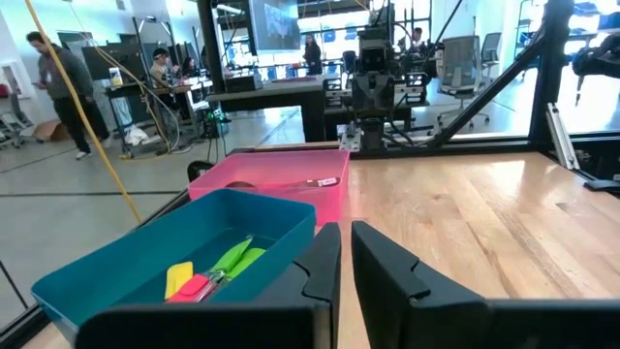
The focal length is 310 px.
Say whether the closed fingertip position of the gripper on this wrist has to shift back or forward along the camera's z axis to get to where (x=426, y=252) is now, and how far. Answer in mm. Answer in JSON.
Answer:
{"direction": "forward", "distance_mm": 285}

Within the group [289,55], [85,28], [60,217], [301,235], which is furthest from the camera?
[85,28]

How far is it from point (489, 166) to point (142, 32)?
5207mm

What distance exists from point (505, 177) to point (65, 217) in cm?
323.6

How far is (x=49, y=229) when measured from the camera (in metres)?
2.460

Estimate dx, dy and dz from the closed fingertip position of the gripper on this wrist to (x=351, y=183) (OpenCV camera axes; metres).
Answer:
(0.066, -0.008, 0.513)

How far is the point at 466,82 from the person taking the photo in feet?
14.349

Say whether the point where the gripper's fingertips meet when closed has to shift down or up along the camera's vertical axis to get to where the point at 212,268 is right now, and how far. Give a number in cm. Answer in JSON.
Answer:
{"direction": "down", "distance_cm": 8.9}

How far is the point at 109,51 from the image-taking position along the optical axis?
4073 mm

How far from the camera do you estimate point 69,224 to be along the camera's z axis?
251.9 cm

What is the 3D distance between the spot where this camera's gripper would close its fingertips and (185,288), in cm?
29.9

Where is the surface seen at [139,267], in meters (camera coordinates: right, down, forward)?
(-0.213, 0.110, 0.385)

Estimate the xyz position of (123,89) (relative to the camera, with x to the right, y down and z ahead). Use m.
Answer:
(-2.571, -1.199, 4.230)

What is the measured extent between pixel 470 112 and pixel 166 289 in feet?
2.206

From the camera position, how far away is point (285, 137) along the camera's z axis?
3.703 m

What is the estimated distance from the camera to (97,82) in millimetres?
4421

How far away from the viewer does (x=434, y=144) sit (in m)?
0.728

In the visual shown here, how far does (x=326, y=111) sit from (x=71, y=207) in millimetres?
2898

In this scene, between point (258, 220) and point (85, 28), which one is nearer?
point (258, 220)

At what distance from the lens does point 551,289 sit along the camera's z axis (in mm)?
319

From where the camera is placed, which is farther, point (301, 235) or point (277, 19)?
point (277, 19)

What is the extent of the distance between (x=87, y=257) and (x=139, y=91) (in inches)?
185.25

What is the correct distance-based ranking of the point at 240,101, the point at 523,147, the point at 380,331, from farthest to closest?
the point at 240,101 → the point at 523,147 → the point at 380,331

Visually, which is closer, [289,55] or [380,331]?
[380,331]

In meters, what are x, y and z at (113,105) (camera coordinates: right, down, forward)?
(-2.753, -1.007, 4.309)

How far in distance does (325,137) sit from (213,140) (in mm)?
3722

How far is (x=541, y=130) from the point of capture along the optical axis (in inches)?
26.57
